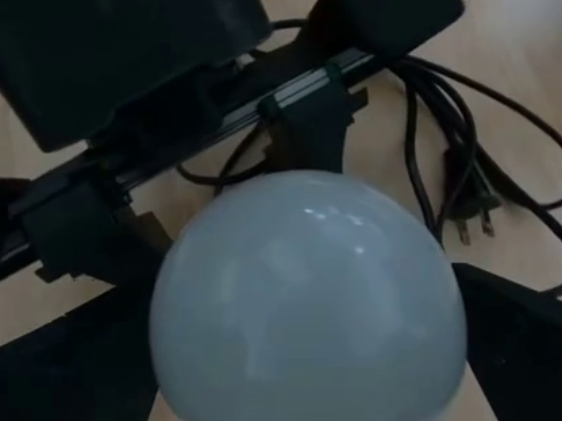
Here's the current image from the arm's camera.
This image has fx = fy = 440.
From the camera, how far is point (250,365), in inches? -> 2.9 inches.
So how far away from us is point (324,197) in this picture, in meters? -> 0.082 meters.
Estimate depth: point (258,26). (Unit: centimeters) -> 7.8 centimeters.
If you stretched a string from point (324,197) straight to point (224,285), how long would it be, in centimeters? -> 2.4 centimeters.
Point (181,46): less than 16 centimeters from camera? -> Yep.
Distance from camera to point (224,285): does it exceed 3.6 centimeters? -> Yep.
